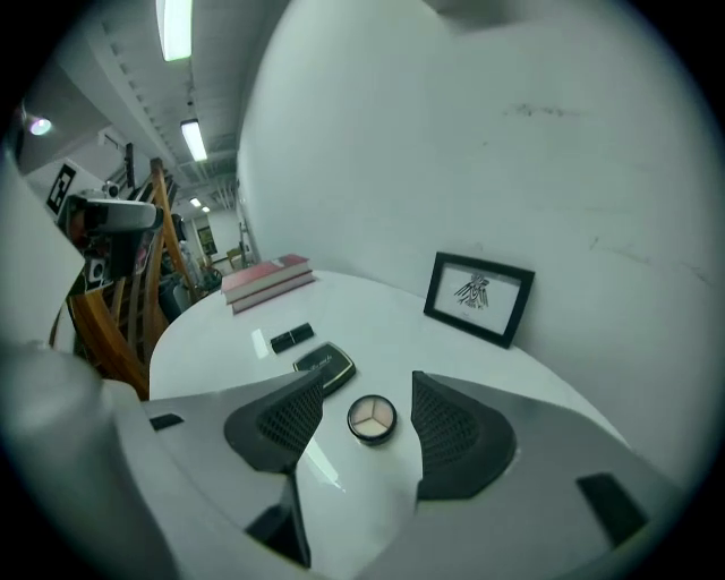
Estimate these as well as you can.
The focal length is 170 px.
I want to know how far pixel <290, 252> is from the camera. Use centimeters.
102.5 centimeters

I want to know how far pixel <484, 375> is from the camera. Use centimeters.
17.7 centimeters

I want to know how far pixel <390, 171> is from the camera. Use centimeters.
29.8 centimeters

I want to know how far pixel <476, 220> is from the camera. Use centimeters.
21.7 centimeters

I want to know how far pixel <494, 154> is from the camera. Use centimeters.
15.8 centimeters

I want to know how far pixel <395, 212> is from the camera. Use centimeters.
32.9 centimeters

